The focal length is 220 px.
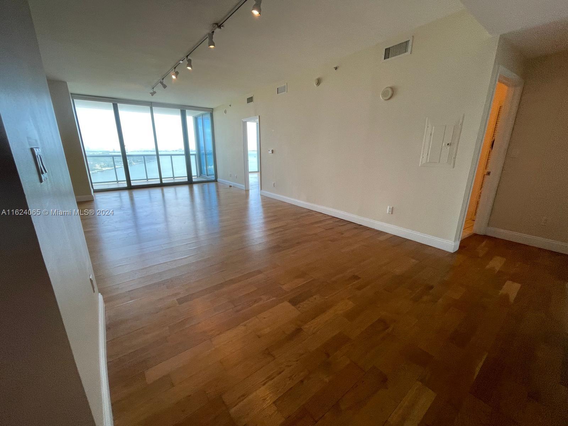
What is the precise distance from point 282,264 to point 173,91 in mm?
5378

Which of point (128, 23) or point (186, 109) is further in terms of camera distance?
point (186, 109)

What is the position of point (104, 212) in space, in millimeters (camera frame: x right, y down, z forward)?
(-3691, -11, 4457)

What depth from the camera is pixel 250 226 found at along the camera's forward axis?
370 centimetres

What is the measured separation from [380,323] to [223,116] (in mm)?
7225

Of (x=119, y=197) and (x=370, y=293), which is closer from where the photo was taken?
(x=370, y=293)

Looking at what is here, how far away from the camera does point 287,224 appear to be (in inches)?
148

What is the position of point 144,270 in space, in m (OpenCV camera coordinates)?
(-1.51, 0.62, 2.34)

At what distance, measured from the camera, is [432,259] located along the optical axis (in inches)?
103

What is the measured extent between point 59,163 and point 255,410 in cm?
179

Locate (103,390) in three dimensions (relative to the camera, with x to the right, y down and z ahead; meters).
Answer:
(-0.89, 0.87, 1.06)

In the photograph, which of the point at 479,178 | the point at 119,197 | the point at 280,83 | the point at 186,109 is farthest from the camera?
the point at 186,109

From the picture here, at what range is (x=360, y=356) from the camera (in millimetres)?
1389

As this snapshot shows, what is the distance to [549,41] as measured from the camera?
2311 millimetres

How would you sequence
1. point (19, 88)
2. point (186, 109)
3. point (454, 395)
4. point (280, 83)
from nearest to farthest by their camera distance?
1. point (19, 88)
2. point (454, 395)
3. point (280, 83)
4. point (186, 109)

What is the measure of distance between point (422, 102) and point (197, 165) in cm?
760

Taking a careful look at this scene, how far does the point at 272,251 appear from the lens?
2793 millimetres

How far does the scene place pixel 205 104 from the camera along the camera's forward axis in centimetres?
707

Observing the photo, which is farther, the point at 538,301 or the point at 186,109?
the point at 186,109

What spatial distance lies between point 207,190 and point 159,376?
5.91 meters

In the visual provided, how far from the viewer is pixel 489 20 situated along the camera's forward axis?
197 cm

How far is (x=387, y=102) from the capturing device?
305 centimetres

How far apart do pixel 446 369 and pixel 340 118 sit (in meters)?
3.50
